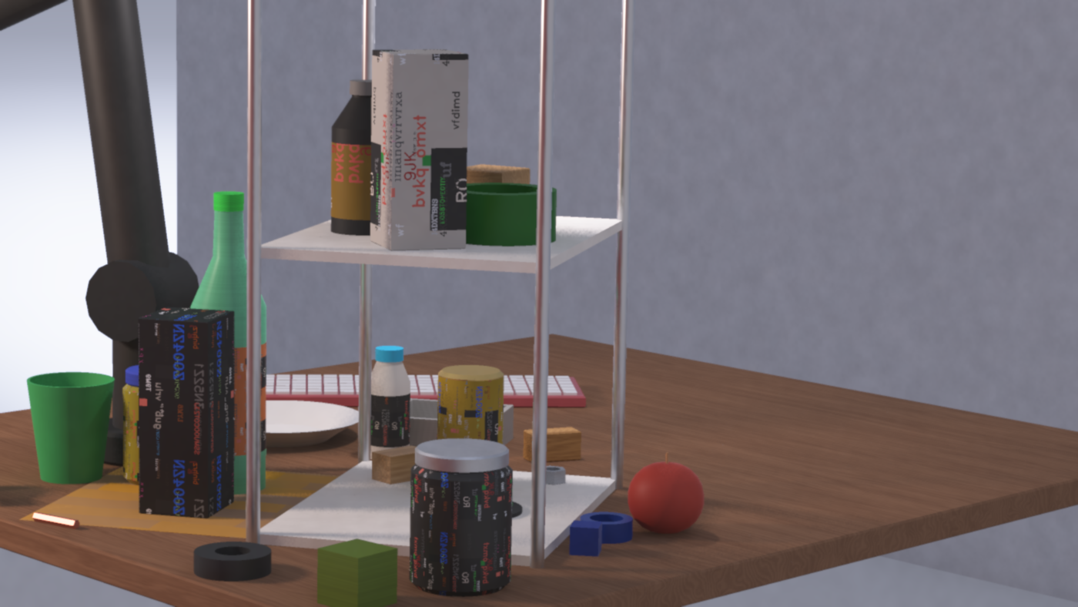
Compute the depth of the cup at pixel (71,424) in camera coordinates. Around 2.67 meters.
How distant is the spot at (87,7) from the cup at pixel (71,424)? Estimated: 0.44 meters.
Using depth, how far is the spot at (139,511) from the spot at (629,471)? About 0.54 meters.
I'd like the distance from the camera to the spot at (139,511). Depth: 2.57 meters.
Looking at this photo, what's the depth of the spot at (128,447)? The depth is 2.68 meters.
